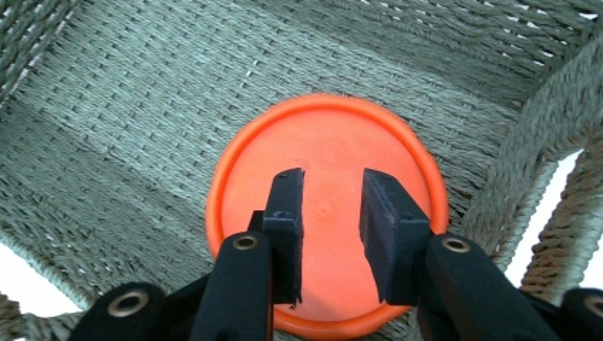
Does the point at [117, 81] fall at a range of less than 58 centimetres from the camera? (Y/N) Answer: Y
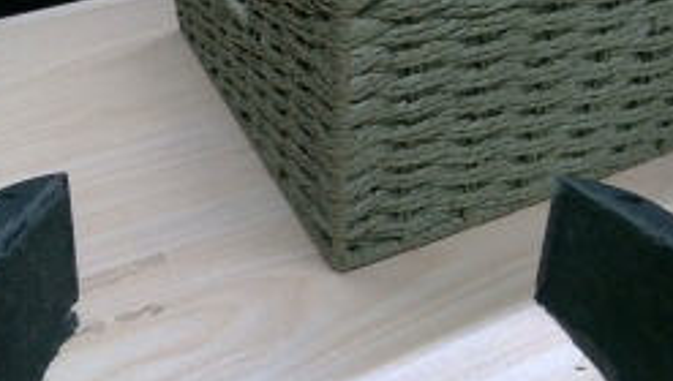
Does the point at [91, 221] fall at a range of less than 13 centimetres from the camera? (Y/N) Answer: N
